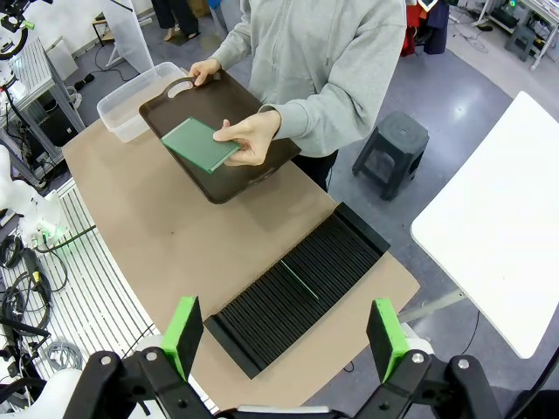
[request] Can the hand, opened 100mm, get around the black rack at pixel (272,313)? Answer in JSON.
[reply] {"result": false}
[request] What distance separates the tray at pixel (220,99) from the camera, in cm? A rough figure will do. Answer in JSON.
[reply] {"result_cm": 83}
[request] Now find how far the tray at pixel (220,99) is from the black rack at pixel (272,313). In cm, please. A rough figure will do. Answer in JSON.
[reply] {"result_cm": 60}
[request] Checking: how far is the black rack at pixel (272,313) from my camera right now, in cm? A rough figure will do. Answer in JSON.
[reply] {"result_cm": 74}
